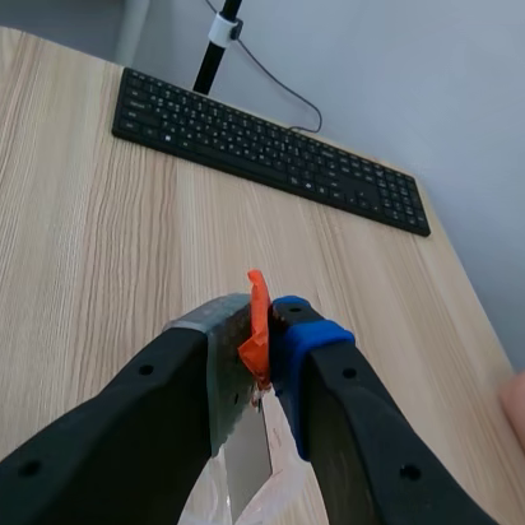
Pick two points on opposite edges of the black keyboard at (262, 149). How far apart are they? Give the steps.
True span: about 41.2 cm
Endpoints: (117, 101), (422, 202)
Span in the image = sqrt((422 - 117)^2 + (202 - 101)^2) = 321 px
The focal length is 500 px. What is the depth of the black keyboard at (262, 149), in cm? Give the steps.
Depth = focal length * true span / span in the image = 500 * 41.2 / 321 = 64.2 cm
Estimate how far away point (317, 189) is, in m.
0.606
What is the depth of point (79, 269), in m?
0.386
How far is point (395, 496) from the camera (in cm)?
6.2
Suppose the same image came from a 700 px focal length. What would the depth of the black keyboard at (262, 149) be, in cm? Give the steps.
Depth = focal length * true span / span in the image = 700 * 41.2 / 321 = 89.8 cm
